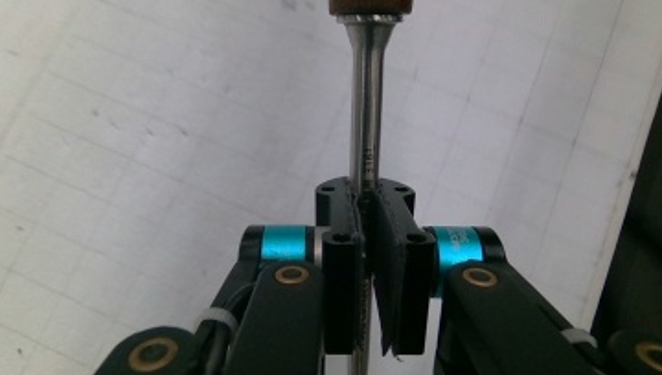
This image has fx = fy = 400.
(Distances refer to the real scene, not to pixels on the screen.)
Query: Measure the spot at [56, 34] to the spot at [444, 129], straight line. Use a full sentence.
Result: The vector from the spot at [56, 34] to the spot at [444, 129] has a length of 0.173 m.
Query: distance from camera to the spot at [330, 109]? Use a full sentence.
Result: The distance from the camera to the spot at [330, 109] is 0.168 m.
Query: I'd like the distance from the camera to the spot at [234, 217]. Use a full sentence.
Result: Seen from the camera, the spot at [234, 217] lies at a depth of 0.159 m.
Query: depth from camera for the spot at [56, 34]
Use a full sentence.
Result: The distance from the camera to the spot at [56, 34] is 0.172 m.
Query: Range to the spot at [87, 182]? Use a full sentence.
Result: As far as I can tell, the spot at [87, 182] is 0.160 m from the camera.
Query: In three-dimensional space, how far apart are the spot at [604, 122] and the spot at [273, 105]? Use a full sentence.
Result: As the crow flies, the spot at [604, 122] to the spot at [273, 105] is 0.139 m.
